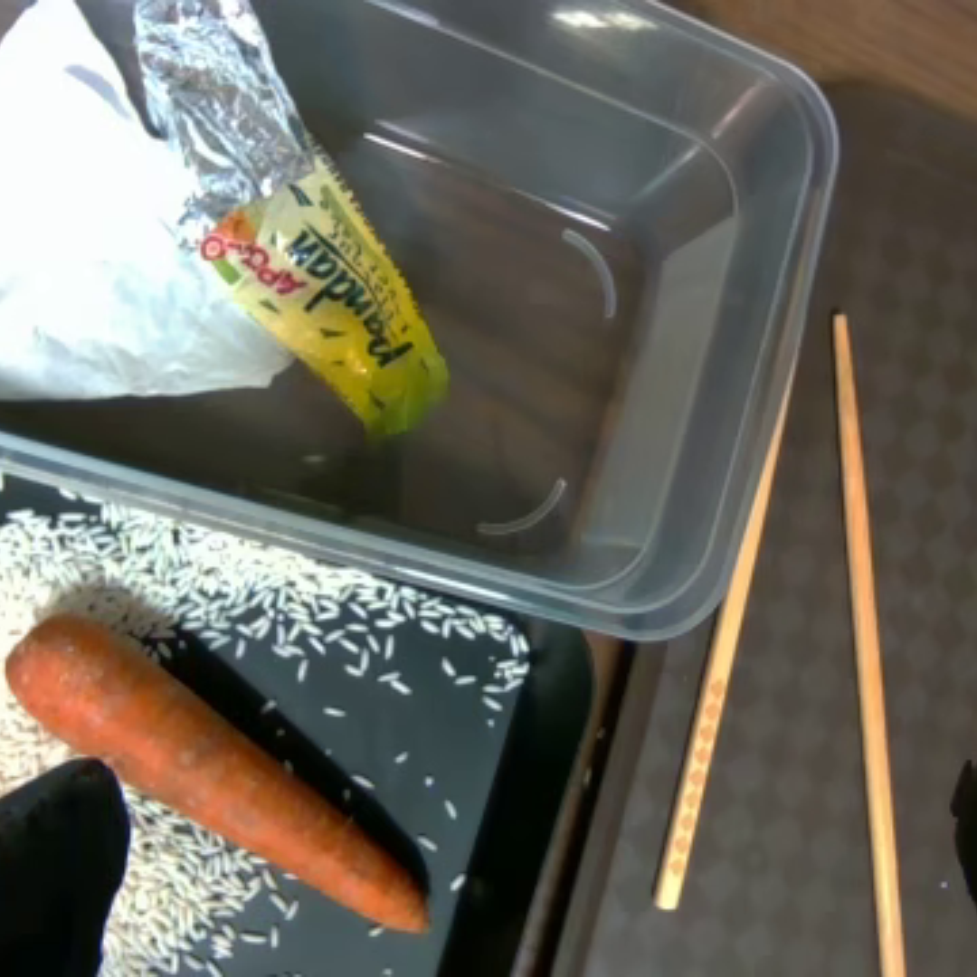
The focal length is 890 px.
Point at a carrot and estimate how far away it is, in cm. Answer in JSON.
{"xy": [107, 701], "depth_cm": 22.0}
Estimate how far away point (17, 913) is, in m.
0.08
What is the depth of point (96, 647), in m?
0.22
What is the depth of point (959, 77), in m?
0.32
